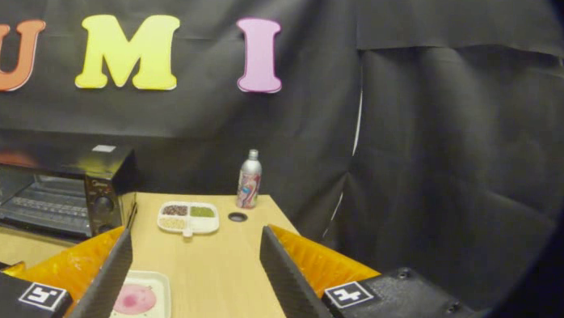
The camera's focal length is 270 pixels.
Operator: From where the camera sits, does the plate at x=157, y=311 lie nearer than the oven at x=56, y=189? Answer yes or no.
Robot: Yes.
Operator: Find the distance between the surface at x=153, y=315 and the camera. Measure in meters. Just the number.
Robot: 0.314
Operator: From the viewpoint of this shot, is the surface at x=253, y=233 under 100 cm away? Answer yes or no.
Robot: Yes.
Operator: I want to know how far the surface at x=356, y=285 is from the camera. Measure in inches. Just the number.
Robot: 3.4
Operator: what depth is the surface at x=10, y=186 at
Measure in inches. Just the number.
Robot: 14.8
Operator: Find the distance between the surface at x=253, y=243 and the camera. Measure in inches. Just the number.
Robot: 23.9
